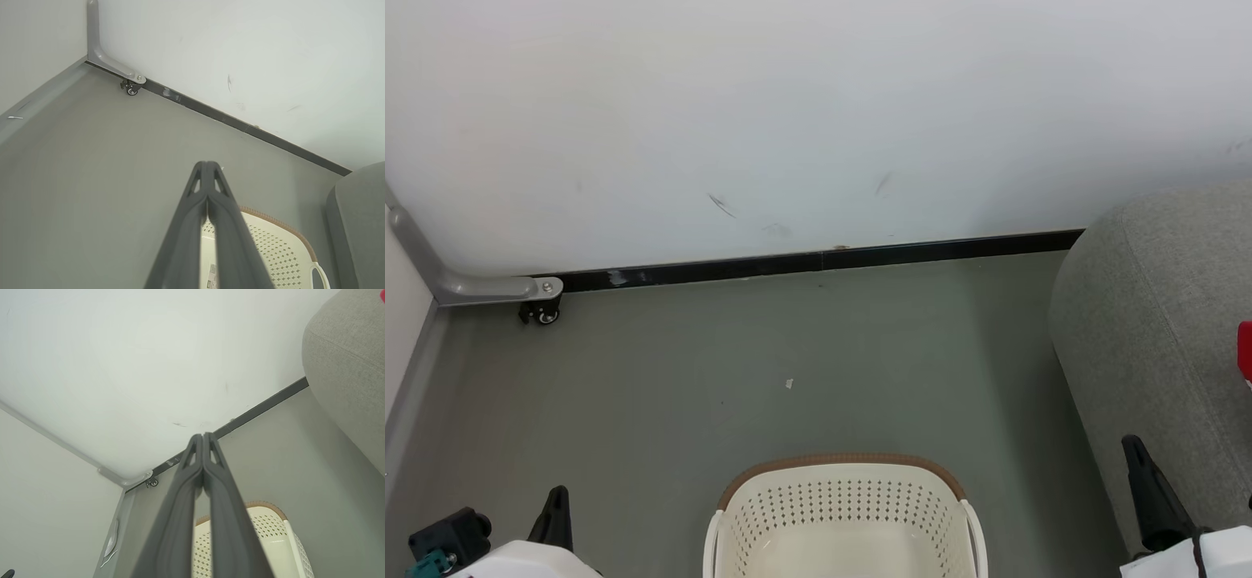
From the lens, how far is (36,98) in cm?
57.9

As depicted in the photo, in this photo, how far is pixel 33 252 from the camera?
398mm

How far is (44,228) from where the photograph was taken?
42.7 centimetres

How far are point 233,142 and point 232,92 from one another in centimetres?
18.9

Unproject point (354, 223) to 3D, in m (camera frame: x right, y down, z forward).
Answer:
(0.457, 0.226, 0.509)

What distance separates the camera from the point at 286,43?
21.30 inches

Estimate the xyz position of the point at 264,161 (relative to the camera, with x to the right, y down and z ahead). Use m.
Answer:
(0.283, 0.066, 0.754)

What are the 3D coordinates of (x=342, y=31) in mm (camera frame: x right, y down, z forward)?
(408, -307, 480)

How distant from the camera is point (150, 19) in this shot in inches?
23.31

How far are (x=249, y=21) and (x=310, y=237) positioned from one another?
0.696m

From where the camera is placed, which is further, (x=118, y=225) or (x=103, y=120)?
(x=103, y=120)

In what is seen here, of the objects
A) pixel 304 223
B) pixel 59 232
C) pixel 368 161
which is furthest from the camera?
pixel 368 161

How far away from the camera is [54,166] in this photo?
0.509 meters

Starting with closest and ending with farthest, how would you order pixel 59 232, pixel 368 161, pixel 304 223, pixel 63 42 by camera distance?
pixel 59 232, pixel 63 42, pixel 304 223, pixel 368 161

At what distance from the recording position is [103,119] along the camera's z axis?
25.08 inches

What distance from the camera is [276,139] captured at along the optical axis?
2.652 ft

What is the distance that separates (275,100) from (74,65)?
669mm

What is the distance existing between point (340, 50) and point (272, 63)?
0.631 feet

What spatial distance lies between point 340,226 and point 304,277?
26.4cm

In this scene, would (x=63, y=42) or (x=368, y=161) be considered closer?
(x=63, y=42)

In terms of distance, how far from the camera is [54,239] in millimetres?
420

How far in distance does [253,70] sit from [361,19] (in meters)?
0.309
